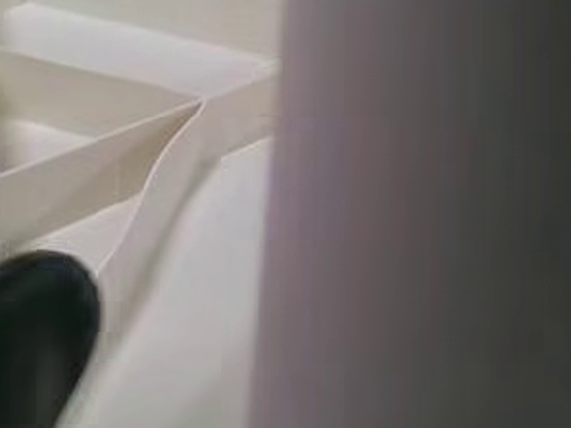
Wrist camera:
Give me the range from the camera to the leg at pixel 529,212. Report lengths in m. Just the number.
0.053
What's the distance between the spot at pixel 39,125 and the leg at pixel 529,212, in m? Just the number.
0.303
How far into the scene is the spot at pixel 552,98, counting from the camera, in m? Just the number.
0.050
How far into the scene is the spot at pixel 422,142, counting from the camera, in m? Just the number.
0.060
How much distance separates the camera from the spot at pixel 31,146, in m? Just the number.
0.316
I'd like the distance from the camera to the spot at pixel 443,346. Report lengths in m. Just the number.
0.063
